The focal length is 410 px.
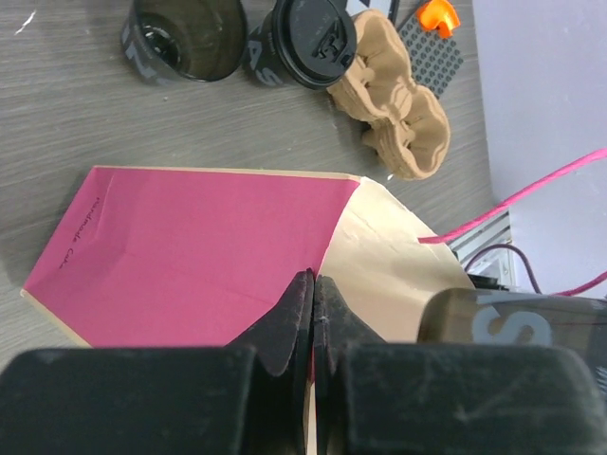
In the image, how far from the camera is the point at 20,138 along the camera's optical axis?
0.323 metres

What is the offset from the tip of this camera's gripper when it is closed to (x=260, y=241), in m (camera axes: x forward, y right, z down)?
(0.029, -0.022, -0.013)

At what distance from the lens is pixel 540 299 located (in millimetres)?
186

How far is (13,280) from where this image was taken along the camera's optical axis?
12.86 inches

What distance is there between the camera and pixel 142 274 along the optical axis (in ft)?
0.751

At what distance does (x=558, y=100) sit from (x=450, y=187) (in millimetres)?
236

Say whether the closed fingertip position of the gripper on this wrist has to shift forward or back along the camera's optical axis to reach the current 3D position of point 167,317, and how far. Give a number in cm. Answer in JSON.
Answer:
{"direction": "forward", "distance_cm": 4.7}

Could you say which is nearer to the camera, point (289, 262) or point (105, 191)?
point (289, 262)

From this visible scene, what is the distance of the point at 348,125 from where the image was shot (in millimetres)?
537

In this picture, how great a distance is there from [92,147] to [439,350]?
38.2 cm

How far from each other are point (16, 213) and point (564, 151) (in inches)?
31.02

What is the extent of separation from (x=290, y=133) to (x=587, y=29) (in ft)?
1.686

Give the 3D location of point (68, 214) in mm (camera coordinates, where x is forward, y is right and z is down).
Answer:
(314, -177, -10)

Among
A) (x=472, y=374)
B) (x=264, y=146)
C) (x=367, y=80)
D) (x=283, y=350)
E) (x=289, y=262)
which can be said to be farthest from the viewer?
(x=367, y=80)

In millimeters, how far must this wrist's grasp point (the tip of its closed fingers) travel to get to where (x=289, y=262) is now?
19

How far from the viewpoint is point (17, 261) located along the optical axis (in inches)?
12.89

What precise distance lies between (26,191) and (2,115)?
0.058m

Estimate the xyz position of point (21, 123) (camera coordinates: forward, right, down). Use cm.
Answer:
(32.3, -21.9, -8.0)

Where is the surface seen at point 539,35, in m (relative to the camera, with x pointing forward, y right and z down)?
(0.667, 0.394, -0.321)

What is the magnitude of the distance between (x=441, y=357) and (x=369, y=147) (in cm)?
55.1

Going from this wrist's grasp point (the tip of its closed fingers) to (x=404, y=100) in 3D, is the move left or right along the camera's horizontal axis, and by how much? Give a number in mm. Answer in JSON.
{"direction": "right", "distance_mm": 119}

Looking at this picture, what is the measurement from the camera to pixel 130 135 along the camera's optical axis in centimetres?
37.2

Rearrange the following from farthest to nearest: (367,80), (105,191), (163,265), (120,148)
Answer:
(367,80)
(120,148)
(105,191)
(163,265)

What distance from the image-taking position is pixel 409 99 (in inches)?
19.52

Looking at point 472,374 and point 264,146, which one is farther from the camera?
point 264,146

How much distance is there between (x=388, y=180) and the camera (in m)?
0.595

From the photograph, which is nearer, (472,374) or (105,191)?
(472,374)
